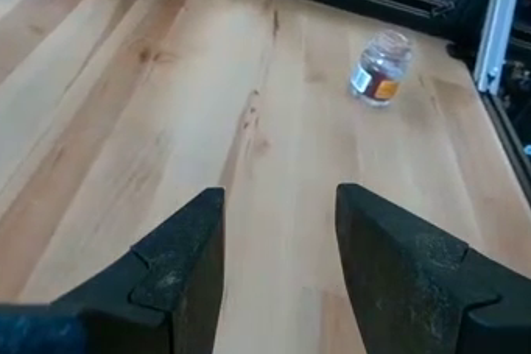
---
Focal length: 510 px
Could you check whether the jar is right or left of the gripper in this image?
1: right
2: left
1
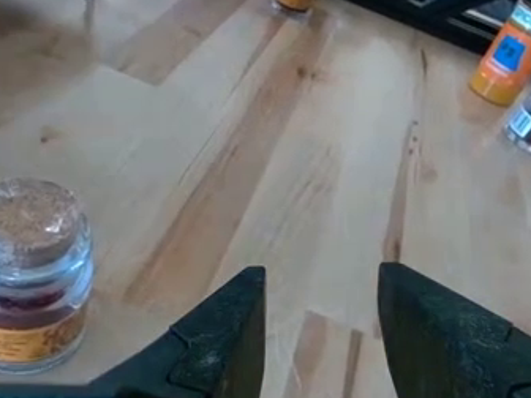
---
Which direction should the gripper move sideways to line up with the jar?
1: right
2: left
2
